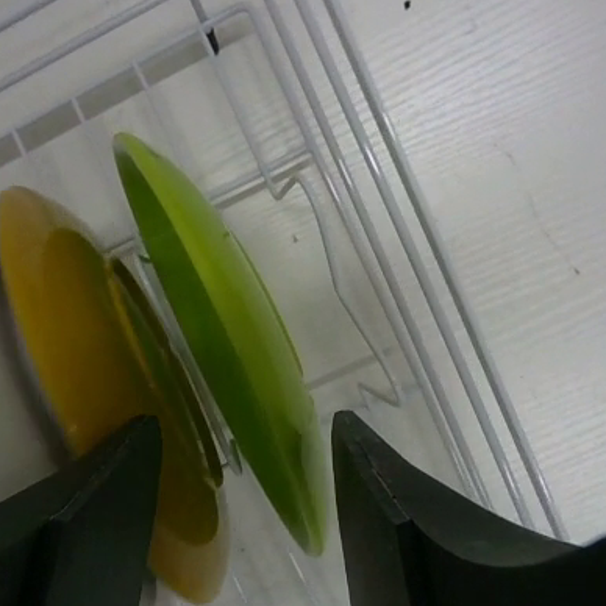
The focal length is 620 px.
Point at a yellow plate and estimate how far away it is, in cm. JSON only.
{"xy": [105, 370], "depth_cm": 14.6}
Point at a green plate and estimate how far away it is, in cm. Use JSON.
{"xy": [230, 324], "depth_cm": 16.1}
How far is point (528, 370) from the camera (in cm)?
27.7
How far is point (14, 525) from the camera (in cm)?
8.1
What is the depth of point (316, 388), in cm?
28.5
